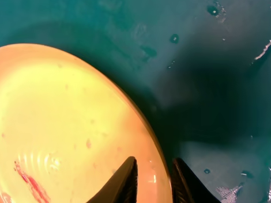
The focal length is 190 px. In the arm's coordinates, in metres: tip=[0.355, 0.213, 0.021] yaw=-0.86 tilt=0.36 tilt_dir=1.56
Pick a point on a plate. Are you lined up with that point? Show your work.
Plate: at (57, 122)
Spot straight below the gripper: (161, 151)
Offset right in the image: about -0.074 m
Offset up in the image: about 0.010 m
Image right, in the arm's axes = (cos(yaw), sin(yaw)) = (cos(-0.86), sin(-0.86)) = (0.652, -0.758)
Image up, in the arm's axes = (-sin(yaw), cos(yaw)) = (0.758, 0.652)
Move = offset right * image right + offset up * image up = -0.074 * (0.652, -0.758) + 0.010 * (0.758, 0.652) = (-0.041, 0.063) m
New position = tip + move = (0.355, 0.213) + (-0.041, 0.063) = (0.314, 0.276) m
Distance to move = sqrt((-0.041)^2 + 0.063^2) = 0.075 m
Lined up (within 0.02 m)? 0.075 >= 0.02, so no
